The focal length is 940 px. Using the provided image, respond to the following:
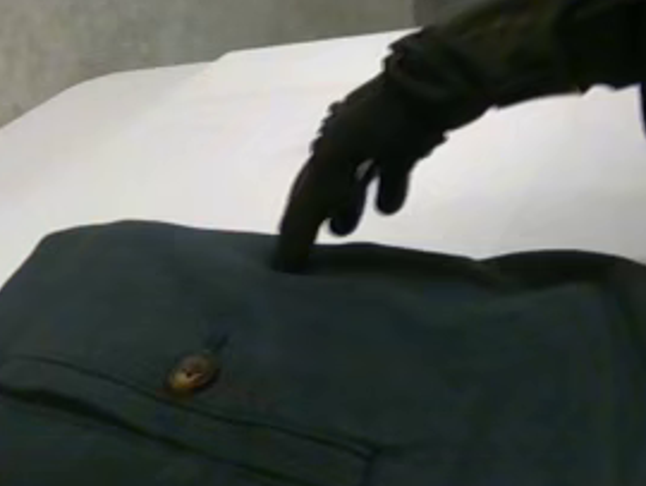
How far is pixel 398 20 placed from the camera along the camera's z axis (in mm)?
1655

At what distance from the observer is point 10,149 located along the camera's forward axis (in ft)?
2.551

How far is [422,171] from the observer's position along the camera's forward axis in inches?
20.25

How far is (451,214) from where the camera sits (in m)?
0.461

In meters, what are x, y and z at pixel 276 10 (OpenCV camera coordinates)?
(-0.066, -0.324, 1.297)

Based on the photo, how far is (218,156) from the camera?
2.028 ft

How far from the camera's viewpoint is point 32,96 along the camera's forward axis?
901 millimetres

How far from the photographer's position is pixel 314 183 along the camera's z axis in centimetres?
32.9

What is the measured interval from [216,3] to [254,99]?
1.660 feet

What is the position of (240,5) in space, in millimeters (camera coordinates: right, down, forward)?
(-109, -311, 1218)

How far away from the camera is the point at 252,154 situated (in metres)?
0.606

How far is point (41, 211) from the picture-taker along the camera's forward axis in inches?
24.11

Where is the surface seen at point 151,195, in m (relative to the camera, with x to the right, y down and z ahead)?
(-0.108, -0.030, 0.585)
